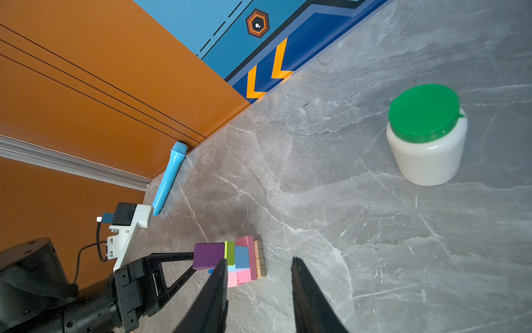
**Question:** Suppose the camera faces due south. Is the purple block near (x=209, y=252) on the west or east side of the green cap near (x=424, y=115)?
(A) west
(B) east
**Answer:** B

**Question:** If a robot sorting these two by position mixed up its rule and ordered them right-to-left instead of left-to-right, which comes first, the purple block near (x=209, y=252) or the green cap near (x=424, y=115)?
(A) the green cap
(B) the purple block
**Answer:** A

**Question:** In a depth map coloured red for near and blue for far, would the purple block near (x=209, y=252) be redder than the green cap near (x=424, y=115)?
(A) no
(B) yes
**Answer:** A

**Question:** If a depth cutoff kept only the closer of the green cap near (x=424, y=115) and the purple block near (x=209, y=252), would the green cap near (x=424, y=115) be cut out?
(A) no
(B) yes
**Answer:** A

